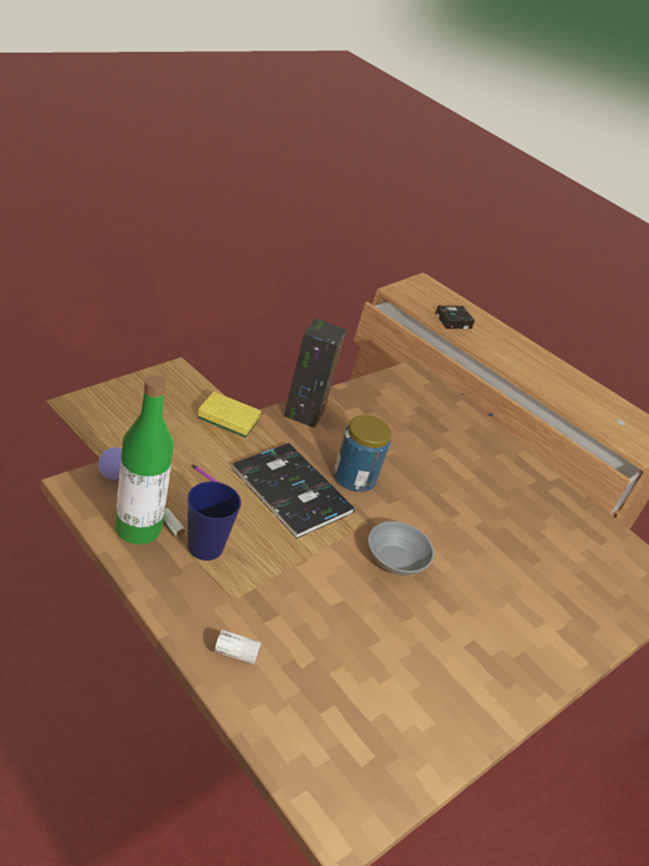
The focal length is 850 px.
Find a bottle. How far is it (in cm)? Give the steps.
Position in the image: (144, 469)
Edge pixels: (120, 456), (171, 462)
Span in the image = √((171 − 120)² + (462 − 456)²) = 51 px
Actual span ≈ 7.5 cm
Depth = focal length × actual span ÷ span in the image = 850 × 7.5 ÷ 51 = 125.0 cm
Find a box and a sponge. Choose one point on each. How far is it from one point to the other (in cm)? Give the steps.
Box: pixel (314, 372), depth ≈ 162.6 cm
Sponge: pixel (229, 414), depth ≈ 163.4 cm
Offset across the image ≈ 18.2 cm
Depth offset = 163.4 − 162.6 = 0.8 cm
Distance = √(offset across the image² + depth offset²) = √(18.2² + 0.8²) = 18.2 cm
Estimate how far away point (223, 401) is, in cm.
166.2
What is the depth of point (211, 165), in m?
4.664
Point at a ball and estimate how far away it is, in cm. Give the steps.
Position in the image: (111, 463)
Edge pixels: (107, 477), (110, 448)
Span in the image = √((110 − 107)² + (477 − 448)²) = 29 px
Actual span ≈ 5.0 cm
Depth = focal length × actual span ÷ span in the image = 850 × 5.0 ÷ 29 = 146.6 cm
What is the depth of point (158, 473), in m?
1.283
